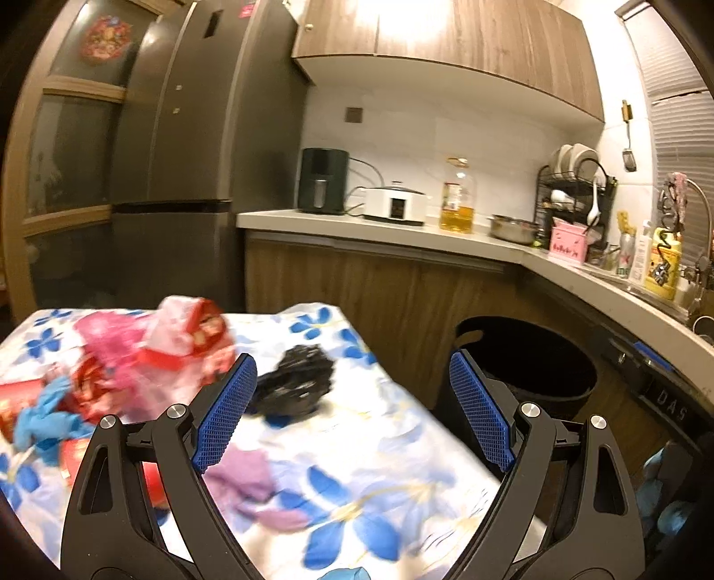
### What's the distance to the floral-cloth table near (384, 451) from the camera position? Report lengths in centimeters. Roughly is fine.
Looks like 23 centimeters.

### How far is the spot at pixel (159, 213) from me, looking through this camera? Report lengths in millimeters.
Roughly 786 millimeters from the viewpoint.

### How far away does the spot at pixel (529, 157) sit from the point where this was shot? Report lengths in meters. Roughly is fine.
Its depth is about 1.15 meters.

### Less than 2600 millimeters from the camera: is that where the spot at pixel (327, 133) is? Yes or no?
yes

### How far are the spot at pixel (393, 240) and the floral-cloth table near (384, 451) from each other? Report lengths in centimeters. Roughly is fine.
Somewhere around 68 centimeters.

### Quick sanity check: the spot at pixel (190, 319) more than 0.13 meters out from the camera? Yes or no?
yes

